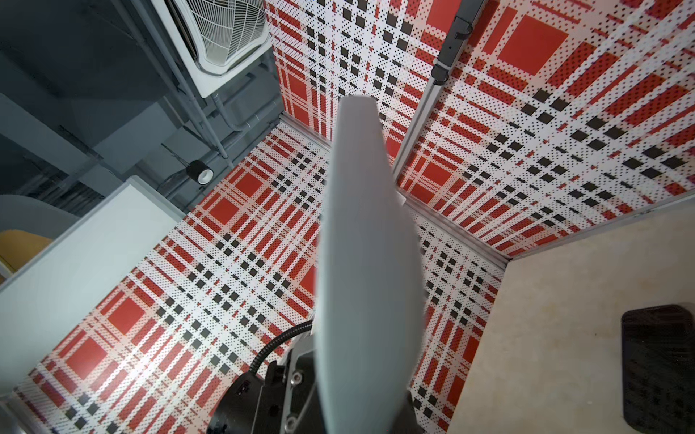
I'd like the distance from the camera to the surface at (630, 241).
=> roughly 44.0 cm
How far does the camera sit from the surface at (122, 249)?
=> roughly 75.6 cm
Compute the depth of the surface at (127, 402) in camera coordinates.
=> roughly 60.5 cm
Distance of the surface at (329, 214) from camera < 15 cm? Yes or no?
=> yes
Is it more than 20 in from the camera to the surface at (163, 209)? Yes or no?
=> yes
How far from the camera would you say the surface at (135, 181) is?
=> roughly 84.8 cm
